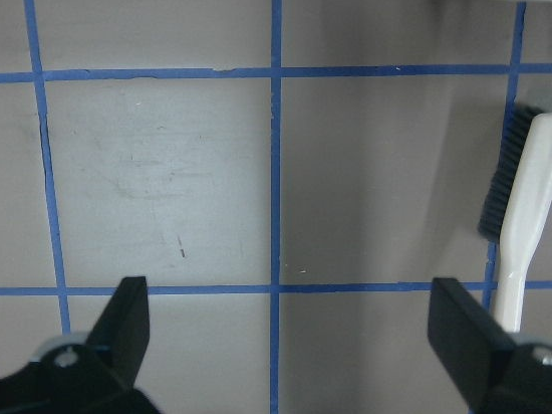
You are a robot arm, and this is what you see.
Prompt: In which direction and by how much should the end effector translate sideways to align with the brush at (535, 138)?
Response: Right: 23.9 centimeters.

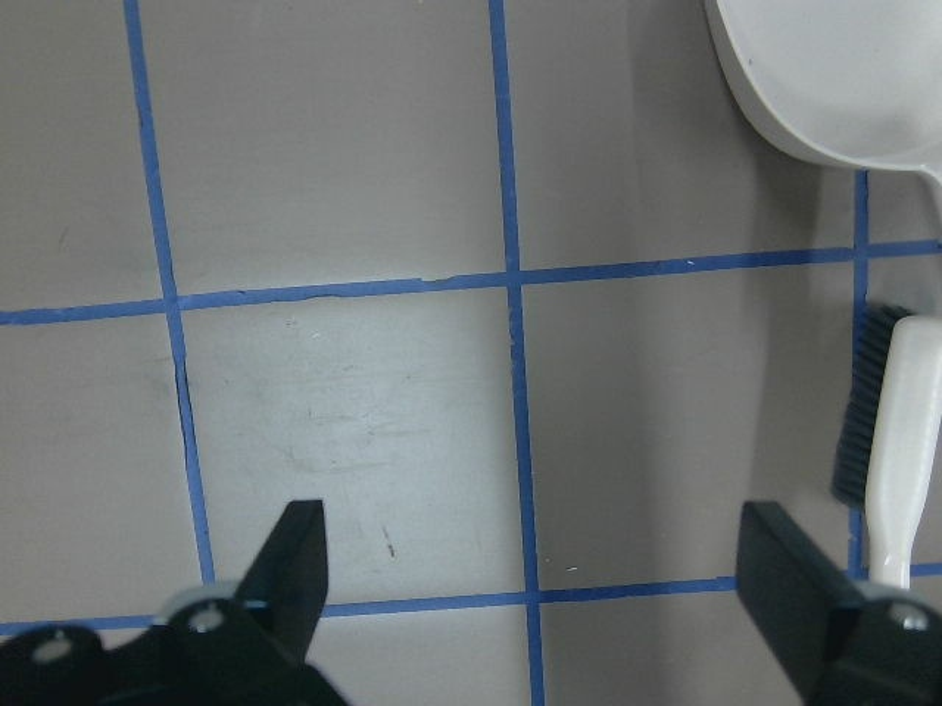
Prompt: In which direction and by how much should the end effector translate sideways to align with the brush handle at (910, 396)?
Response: Right: 24.9 centimeters.

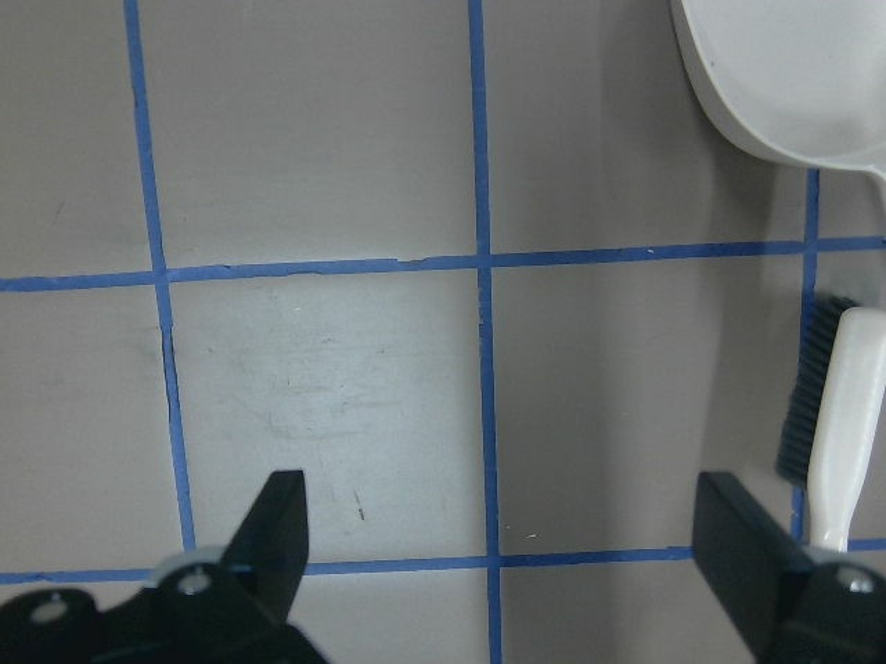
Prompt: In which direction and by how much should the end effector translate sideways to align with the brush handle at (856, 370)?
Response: Right: 24.9 centimeters.

